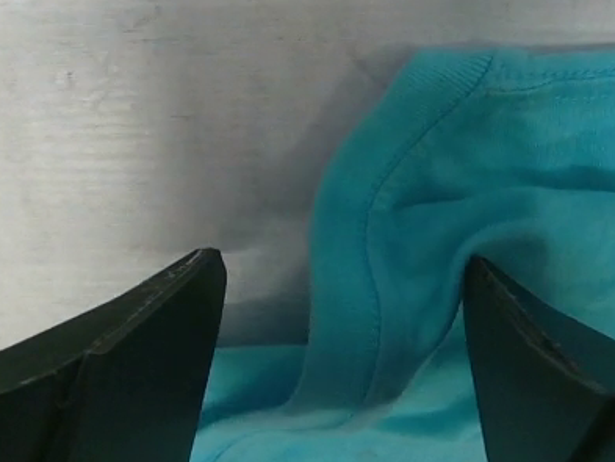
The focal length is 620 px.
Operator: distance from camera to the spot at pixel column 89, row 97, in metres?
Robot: 0.138 metres
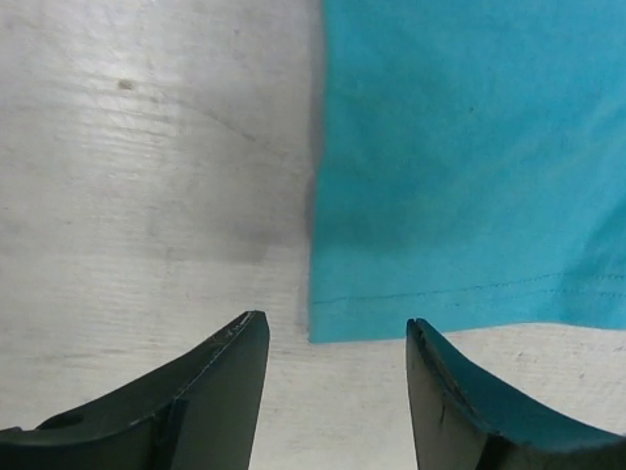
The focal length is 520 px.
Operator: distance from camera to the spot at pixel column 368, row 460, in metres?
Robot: 0.236 metres
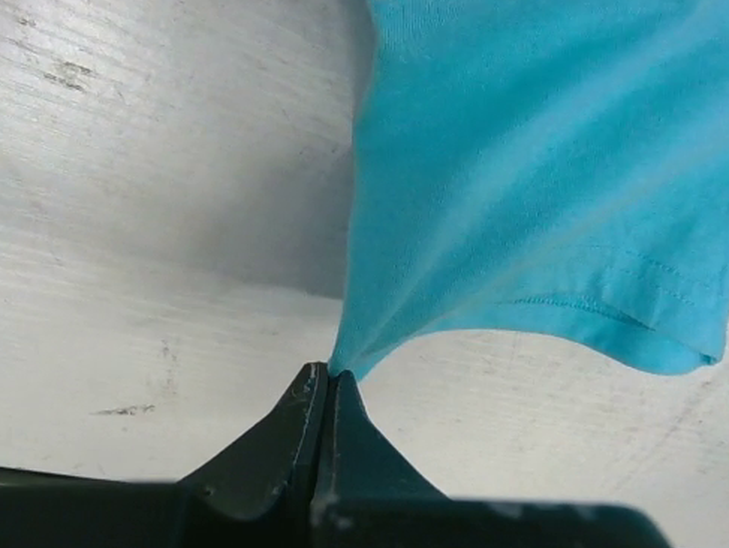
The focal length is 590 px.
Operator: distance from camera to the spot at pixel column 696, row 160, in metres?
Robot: 0.174 metres
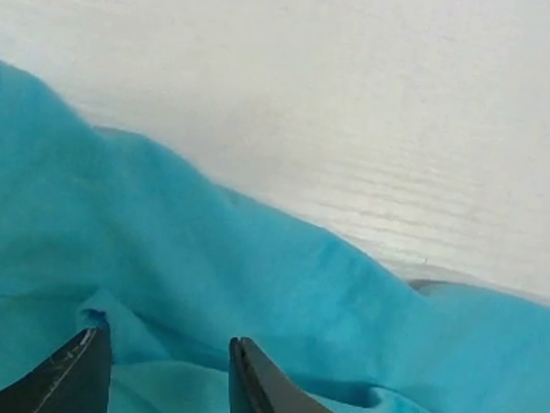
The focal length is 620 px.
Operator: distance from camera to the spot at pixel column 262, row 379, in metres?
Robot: 0.109 metres
